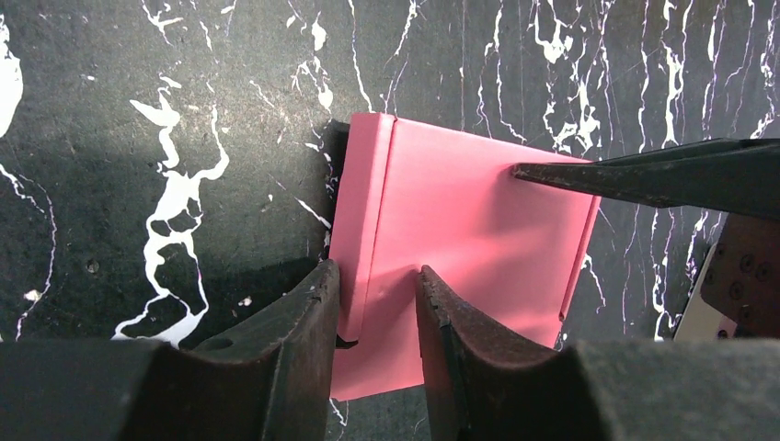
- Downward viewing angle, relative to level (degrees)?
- approximately 58°
